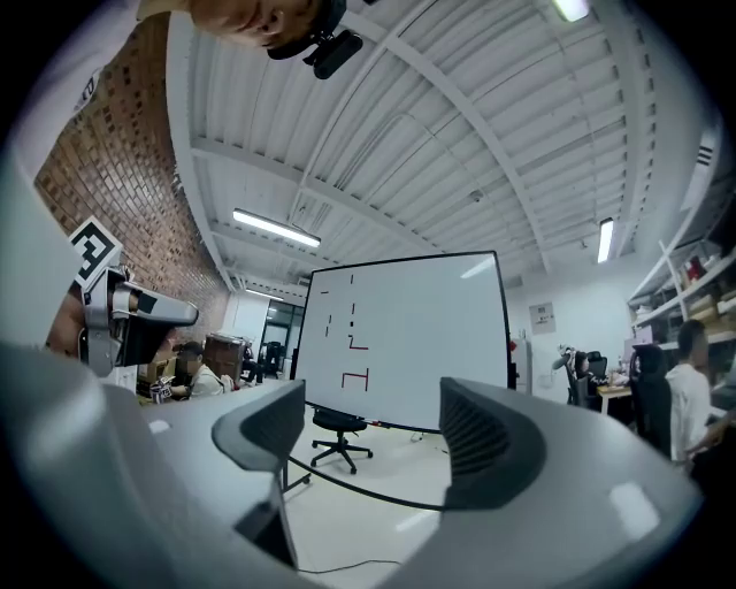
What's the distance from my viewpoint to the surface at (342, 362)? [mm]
922

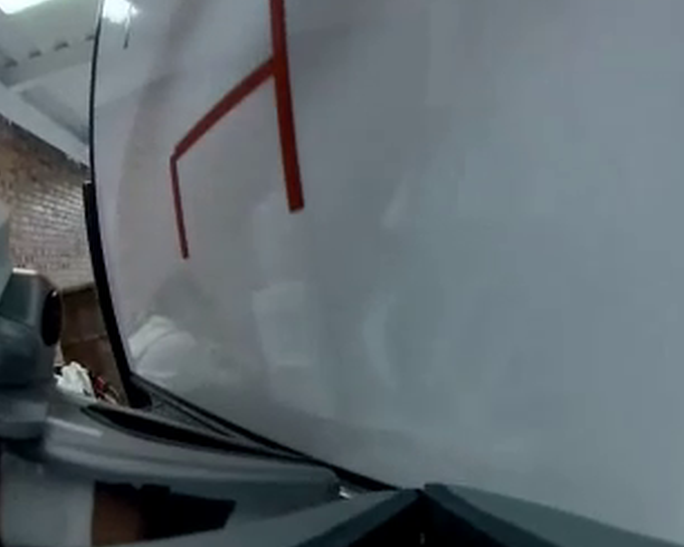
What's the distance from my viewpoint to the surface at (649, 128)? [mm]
76

